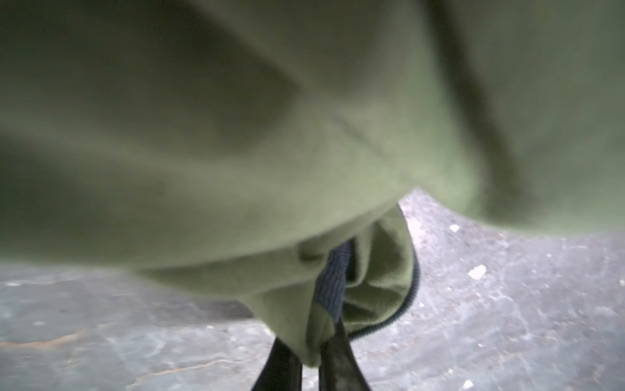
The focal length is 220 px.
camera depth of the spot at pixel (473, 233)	0.097 metres
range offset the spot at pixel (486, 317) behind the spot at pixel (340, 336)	0.044 metres
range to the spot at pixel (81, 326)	0.093 metres
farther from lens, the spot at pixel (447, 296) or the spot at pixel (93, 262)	the spot at pixel (447, 296)
